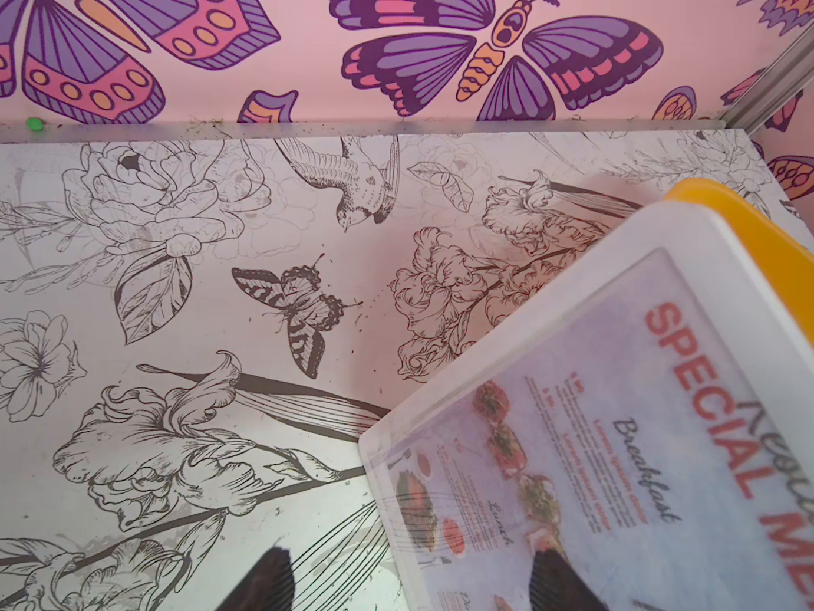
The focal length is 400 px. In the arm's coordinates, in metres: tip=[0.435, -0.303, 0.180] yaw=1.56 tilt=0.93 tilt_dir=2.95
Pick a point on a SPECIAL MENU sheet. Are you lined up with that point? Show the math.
SPECIAL MENU sheet: at (664, 466)
Going straight down, the gripper lands at: (350, 557)
Gap right in the image ~ 0.065 m
Gap up in the image ~ 0.023 m
Image right, in the arm's axes = (cos(yaw), sin(yaw)) = (cos(1.56), sin(1.56)) = (0.011, 1.000)
Image up, in the arm's axes = (-sin(yaw), cos(yaw)) = (-1.000, 0.011)
Move = gap right * image right + gap up * image up = 0.065 * (0.011, 1.000) + 0.023 * (-1.000, 0.011) = (-0.022, 0.065) m
Target = tip + move = (0.435, -0.303) + (-0.022, 0.065) = (0.413, -0.238) m
Length of the move = sqrt((-0.022)**2 + 0.065**2) = 0.069 m
Lined up (within 0.02 m)? 0.069 >= 0.02, so no
